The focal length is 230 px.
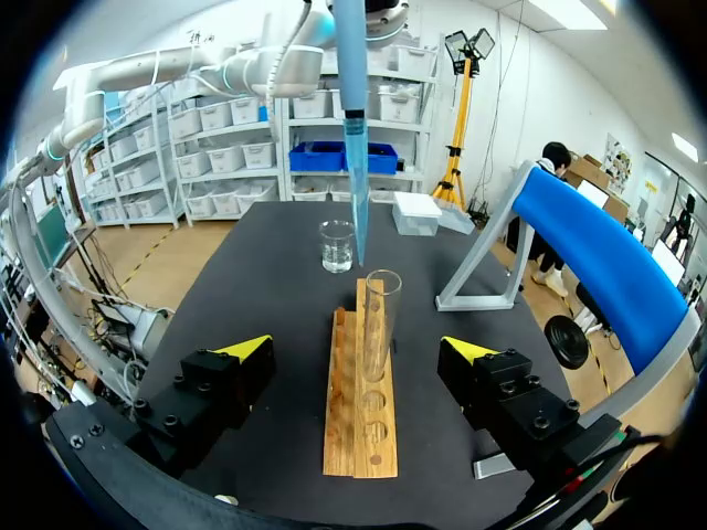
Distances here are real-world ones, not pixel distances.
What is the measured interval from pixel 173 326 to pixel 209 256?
63.95 inches

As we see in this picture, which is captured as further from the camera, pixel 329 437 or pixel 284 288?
pixel 284 288

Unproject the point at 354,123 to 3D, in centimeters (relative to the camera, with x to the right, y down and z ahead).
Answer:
(-0.1, -4.9, 7.5)

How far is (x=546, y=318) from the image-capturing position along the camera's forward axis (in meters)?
1.309

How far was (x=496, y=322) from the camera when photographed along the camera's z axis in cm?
35.3

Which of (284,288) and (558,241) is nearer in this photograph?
(558,241)

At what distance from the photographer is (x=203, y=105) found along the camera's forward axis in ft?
5.412

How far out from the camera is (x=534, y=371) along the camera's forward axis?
26.4cm

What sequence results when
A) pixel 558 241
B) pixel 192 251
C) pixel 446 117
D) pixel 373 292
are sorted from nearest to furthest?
pixel 373 292
pixel 558 241
pixel 192 251
pixel 446 117

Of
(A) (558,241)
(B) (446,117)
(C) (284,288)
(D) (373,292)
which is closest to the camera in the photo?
(D) (373,292)

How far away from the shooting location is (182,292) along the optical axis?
4.313ft

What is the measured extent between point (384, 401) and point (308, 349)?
16.1cm

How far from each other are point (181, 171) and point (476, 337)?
2.489 m

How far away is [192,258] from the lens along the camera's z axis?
160.7 centimetres

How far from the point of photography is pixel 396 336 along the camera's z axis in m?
0.335

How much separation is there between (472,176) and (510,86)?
1.206m

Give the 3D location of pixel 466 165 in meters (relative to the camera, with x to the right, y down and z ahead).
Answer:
(1.161, -0.991, 2.163)

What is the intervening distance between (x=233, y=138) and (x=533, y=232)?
2.529 meters

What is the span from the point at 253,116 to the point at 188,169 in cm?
81.9

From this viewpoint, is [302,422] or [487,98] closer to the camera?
[302,422]

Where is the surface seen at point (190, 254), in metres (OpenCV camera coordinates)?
(-1.454, -0.028, 1.646)

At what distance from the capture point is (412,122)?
1.556 m

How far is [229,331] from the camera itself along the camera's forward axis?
0.317 meters
